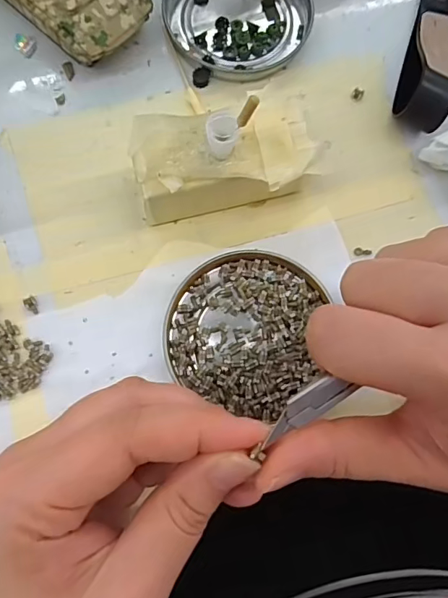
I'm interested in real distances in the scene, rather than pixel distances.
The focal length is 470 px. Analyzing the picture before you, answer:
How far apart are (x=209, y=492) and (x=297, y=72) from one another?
0.716 ft

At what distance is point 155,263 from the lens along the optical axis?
8.95 inches

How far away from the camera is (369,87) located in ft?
0.832

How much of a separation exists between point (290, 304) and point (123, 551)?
12.4 centimetres

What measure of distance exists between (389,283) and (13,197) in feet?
0.606

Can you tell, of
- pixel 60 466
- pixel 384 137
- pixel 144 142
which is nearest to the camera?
pixel 60 466

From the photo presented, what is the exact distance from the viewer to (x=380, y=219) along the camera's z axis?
0.784 ft

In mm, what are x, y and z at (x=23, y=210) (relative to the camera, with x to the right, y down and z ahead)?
(-100, -44, 232)

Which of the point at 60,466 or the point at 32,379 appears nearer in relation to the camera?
the point at 60,466

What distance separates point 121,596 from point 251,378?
10.1cm

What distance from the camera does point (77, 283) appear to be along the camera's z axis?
0.224 meters

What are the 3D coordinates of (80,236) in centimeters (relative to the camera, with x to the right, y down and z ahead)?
(-7.1, -3.1, 23.1)

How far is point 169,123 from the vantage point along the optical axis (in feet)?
0.670

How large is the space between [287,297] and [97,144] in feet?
0.411

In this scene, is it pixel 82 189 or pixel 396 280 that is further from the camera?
pixel 82 189

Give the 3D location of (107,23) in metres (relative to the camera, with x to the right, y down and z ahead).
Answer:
(-0.058, -0.137, 0.233)

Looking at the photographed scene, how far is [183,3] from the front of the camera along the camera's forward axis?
0.857ft

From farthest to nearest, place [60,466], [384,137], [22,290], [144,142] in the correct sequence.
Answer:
[384,137]
[22,290]
[144,142]
[60,466]

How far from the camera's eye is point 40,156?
23.9cm

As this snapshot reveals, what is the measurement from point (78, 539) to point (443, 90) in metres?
0.243

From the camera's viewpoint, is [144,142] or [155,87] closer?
[144,142]

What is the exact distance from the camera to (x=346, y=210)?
23.8 centimetres

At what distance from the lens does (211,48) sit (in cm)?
25.5
